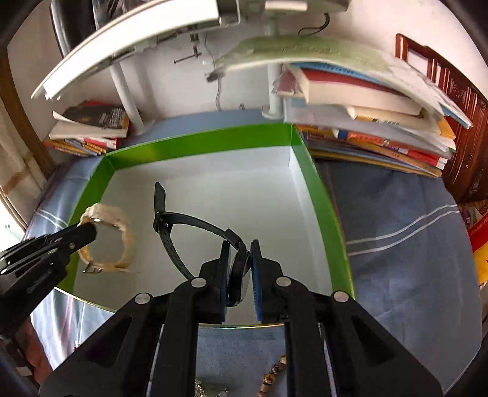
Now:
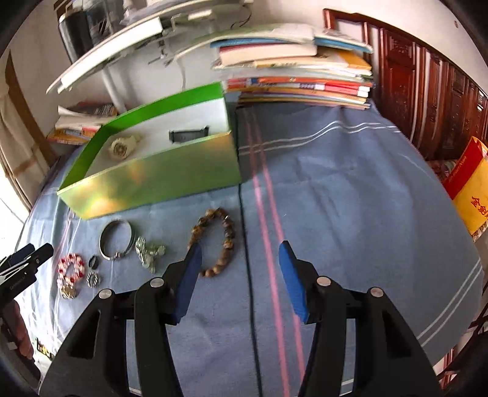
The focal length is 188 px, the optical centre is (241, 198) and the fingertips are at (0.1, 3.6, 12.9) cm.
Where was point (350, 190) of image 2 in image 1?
[421, 314]
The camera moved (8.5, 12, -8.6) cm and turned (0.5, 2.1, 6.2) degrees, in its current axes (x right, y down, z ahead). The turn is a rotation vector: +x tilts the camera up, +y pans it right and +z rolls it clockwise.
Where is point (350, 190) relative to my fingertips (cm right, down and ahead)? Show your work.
Match in image 1: (421, 314)
Lens distortion: too large to triangulate
Estimated depth: about 19.6 cm
Right of the camera: about 13.0 cm
Down from the camera: about -1.0 cm
From the fingertips = (right, down, depth) - fingertips = (13.0, -1.0, 19.6) - (0.1, 3.6, 12.9) = (12.9, -4.6, 6.7) cm
Between the fingers? no
